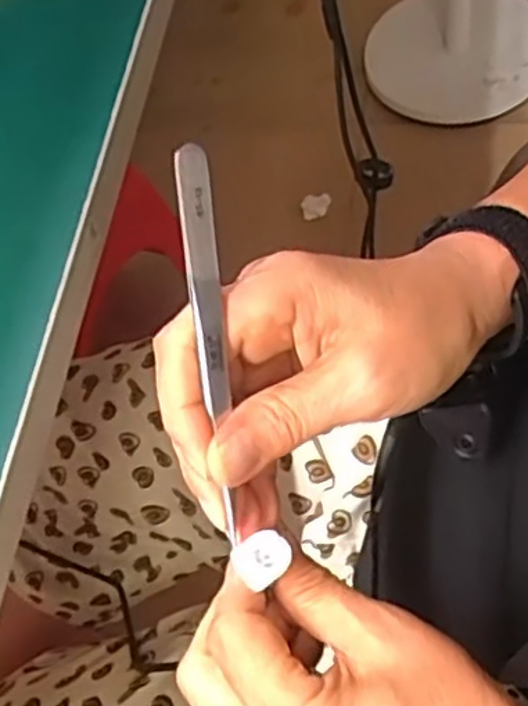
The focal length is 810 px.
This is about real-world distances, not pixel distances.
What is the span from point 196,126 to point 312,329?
44.90 inches

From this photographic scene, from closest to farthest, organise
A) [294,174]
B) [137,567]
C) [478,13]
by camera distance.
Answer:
[137,567] < [478,13] < [294,174]

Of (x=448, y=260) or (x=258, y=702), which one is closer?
(x=258, y=702)

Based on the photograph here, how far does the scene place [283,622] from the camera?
29.4cm

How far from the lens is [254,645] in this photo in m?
0.25

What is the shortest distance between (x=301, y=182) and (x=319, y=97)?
0.14 m

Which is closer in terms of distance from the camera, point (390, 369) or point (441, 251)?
point (390, 369)

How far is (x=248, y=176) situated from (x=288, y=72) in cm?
18.6

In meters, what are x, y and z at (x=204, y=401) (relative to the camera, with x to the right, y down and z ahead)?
(-0.018, 0.015, 0.255)

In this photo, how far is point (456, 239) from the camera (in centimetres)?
31.1

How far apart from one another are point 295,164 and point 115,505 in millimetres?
923

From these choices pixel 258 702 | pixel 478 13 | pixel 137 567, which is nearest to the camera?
pixel 258 702

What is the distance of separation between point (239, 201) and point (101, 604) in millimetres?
828

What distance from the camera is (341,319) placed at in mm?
264

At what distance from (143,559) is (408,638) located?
0.47m

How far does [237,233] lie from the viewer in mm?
1385

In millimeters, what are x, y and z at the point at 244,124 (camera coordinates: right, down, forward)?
(-30, -378, 1363)

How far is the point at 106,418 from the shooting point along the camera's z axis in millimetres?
589

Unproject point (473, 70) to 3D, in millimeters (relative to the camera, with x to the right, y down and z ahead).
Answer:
(320, -430, 1228)

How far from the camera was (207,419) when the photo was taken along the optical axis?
0.26 m

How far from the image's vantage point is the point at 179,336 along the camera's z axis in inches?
9.96

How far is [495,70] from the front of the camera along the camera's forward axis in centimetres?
123.2

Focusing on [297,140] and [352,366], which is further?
[297,140]
